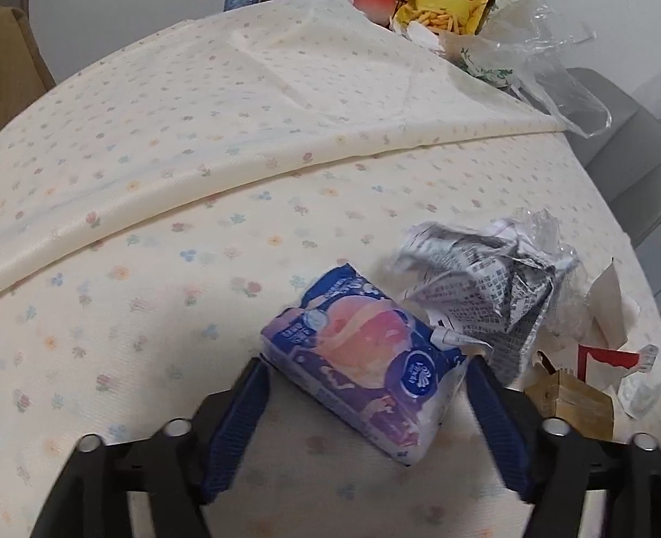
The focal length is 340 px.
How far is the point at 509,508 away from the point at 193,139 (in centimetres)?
27.6

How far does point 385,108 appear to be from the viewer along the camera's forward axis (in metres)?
0.291

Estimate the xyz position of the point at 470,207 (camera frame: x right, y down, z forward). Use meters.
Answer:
(0.098, -0.044, 0.221)

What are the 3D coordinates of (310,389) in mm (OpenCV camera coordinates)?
(-8, 42, 114)

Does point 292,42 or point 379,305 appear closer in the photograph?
point 379,305

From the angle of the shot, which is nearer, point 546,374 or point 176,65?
point 546,374

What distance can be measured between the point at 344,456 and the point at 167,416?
0.068 meters

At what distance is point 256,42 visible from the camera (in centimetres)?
34.7

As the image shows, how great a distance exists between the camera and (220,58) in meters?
0.303

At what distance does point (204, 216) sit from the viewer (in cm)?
16.8

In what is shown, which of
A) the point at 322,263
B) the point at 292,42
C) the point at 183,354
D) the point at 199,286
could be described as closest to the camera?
the point at 183,354

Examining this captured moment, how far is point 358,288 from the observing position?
13.4 cm

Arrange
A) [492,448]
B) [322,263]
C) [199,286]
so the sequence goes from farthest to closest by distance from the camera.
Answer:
[322,263]
[199,286]
[492,448]

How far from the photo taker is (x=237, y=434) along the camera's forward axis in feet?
0.276

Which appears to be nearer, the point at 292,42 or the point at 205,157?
the point at 205,157

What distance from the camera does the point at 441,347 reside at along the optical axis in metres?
0.125

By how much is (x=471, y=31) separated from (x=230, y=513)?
85.5 centimetres

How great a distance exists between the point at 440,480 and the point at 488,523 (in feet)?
0.104

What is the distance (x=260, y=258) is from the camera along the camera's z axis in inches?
6.26

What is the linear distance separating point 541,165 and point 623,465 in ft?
1.175

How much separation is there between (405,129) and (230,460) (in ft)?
0.763

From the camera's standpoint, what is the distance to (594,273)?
215 mm

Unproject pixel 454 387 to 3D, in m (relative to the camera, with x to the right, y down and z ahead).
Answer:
(0.049, 0.047, 0.121)
